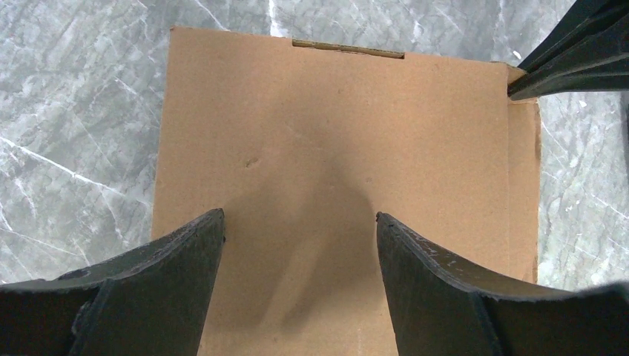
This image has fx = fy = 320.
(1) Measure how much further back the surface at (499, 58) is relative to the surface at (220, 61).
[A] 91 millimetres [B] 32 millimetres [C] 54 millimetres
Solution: A
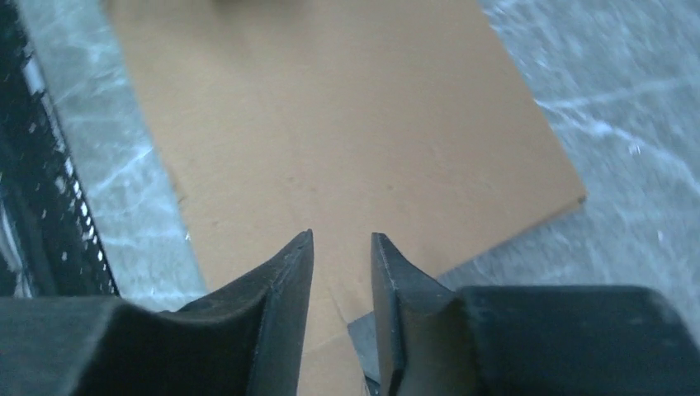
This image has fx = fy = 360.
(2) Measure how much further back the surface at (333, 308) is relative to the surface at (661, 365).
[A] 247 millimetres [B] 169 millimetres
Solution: B
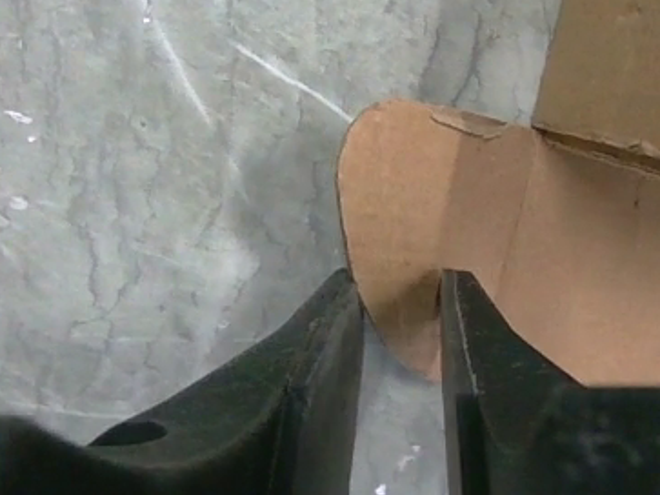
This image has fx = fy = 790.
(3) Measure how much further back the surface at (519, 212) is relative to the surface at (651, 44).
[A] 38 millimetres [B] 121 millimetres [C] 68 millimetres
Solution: A
